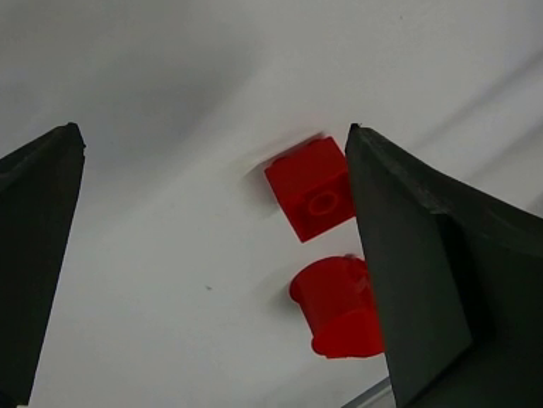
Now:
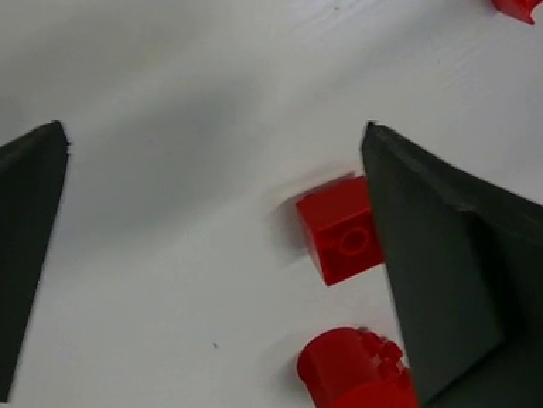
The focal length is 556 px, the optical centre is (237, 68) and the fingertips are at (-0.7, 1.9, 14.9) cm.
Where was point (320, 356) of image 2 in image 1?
[308, 287]
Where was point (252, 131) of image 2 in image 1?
[229, 102]
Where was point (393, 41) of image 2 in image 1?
[351, 5]
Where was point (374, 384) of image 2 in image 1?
[357, 311]
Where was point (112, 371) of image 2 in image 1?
[116, 319]
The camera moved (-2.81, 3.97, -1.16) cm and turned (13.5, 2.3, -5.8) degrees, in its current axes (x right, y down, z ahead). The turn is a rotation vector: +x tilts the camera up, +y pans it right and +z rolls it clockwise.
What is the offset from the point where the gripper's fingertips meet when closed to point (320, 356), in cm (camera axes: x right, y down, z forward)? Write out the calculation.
Match in image 1: (308, 287)
Lens distortion: small
With the camera's turn undone = (308, 287) rotated by (-13.5, -2.3, 5.8) degrees = (261, 462)
Disparity in y = 462 − 356 = 106 px
Pixels from centre = 462 − 68 = 394 px
Depth = (focal length × move down − pixels from centre × move ahead) / disparity = (556 × 3.97 − 394 × (-1.16)) / 106 = (2207.32 − (-457.04)) / 106 = 2664.36 / 106 = 25.1 cm
Right of the camera ≈ 3.8 cm
Down from the camera ≈ 13.1 cm
Offset = (right, down, depth) − fingertips = (3.8, 13.1, 25.1) − (-0.7, 1.9, 14.9) = (4.5, 11.2, 10.2) cm
If I closed now, would that point be between the fingertips? no
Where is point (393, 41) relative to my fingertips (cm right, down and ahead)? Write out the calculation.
Match in image 1: (351, 5)
Lens distortion: small
With the camera's turn undone = (351, 5) rotated by (-13.5, -2.3, 5.8) degrees = (327, 147)
Disparity in y = 147 − 41 = 106 px
Pixels from centre = 147 − 68 = 79 px
Depth = (focal length × move down − pixels from centre × move ahead) / disparity = (556 × 3.97 − 79 × (-1.16)) / 106 = (2207.32 − (-91.64)) / 106 = 2298.96 / 106 = 21.7 cm
Right of the camera = (x − centre x) × depth / focal length = (393 − 237) × 21.7 / 556 = 6.1 cm
Down from the camera = (y − centre y) × depth / focal length = (41 − 68) × 21.7 / 556 = -1.1 cm
Offset = (right, down, depth) − fingertips = (6.1, -1.1, 21.7) − (-0.7, 1.9, 14.9) = (6.8, -3.0, 6.8) cm
If I closed now, would that point be between the fingertips? no
